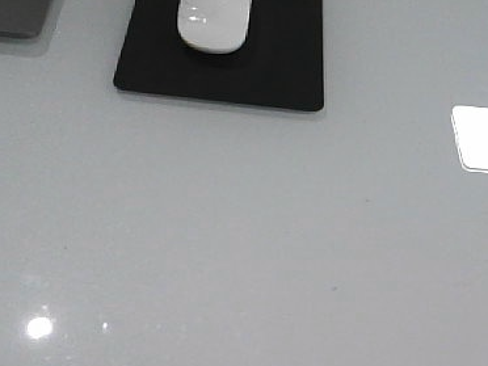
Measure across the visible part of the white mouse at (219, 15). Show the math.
Physical size ≈ 5.7 cm
Edge pixels: (179, 15), (248, 15)
Apparent size = 248 − 179 = 69 px
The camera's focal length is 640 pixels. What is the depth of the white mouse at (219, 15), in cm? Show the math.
Depth = focal length × physical size ÷ apparent size = 640 × 5.7 ÷ 69 = 52.9 cm
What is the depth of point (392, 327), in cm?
41.2
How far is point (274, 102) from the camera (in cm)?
51.6
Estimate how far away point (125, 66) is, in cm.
51.2
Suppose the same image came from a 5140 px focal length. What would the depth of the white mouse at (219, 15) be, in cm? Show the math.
Depth = focal length × physical size ÷ apparent size = 5140 × 5.7 ÷ 69 = 424.6 cm
